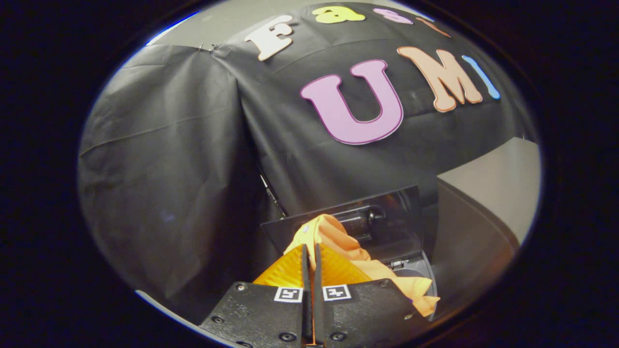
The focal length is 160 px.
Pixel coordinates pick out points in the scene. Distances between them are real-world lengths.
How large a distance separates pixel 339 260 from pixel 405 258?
30.7cm

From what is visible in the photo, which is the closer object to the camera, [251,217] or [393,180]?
[251,217]

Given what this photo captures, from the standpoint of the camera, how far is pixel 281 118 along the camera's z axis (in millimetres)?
520

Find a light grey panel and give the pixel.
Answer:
[503, 179]

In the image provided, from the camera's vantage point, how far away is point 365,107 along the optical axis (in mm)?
429

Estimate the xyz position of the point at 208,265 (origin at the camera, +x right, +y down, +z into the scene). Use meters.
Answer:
(-0.237, 0.220, 0.244)

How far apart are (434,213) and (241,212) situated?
64.0 centimetres

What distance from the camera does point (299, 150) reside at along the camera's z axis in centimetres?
55.1

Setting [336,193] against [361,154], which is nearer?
[361,154]

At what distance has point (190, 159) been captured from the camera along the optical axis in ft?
0.946

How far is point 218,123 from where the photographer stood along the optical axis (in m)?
0.379

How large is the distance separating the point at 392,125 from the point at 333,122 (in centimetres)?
19.2

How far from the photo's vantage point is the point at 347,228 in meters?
0.291

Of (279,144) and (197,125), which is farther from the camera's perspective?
(279,144)

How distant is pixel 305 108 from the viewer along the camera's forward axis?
49.2cm

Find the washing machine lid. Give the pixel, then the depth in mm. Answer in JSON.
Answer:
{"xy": [387, 213], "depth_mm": 271}

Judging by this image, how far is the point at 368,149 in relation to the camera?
488 mm

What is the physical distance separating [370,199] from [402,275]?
0.246 m

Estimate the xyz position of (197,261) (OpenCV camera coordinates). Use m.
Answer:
(-0.249, 0.198, 0.222)
